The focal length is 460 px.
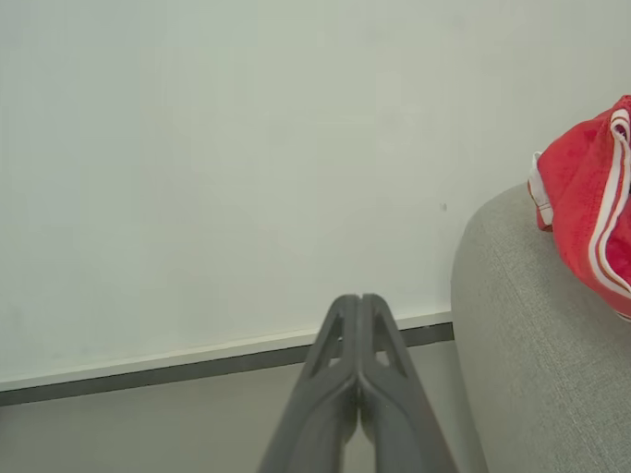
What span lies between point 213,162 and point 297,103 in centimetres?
14.4

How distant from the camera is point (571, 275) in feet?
1.026

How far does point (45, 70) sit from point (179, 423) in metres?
0.551

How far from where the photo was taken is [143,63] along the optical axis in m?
0.618

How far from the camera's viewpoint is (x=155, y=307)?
78.2 cm

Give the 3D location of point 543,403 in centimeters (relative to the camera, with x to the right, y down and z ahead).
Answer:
(14.9, 10.8, 26.6)

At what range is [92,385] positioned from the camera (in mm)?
874

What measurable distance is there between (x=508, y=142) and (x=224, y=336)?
55.2 centimetres

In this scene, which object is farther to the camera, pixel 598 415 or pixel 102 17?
pixel 102 17

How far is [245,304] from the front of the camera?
759 millimetres

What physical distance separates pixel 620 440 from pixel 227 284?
24.35 inches

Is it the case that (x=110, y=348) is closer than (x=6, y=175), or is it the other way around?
(x=6, y=175)

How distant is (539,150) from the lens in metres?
0.592

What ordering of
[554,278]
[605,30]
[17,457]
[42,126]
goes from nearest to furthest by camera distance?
[554,278], [605,30], [42,126], [17,457]

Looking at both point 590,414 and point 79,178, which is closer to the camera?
point 590,414

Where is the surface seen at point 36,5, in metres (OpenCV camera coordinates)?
(-0.330, -0.273, 0.606)

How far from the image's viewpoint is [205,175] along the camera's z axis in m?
0.672

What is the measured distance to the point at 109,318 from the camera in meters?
0.803

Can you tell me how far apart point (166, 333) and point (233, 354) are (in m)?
0.119

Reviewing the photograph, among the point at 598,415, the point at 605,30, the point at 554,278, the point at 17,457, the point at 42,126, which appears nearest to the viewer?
the point at 598,415

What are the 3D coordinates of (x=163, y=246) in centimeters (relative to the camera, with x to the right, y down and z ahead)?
(-23.1, 1.8, 72.9)

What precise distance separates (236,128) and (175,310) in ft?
1.084

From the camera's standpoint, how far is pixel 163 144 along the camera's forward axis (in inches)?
25.99
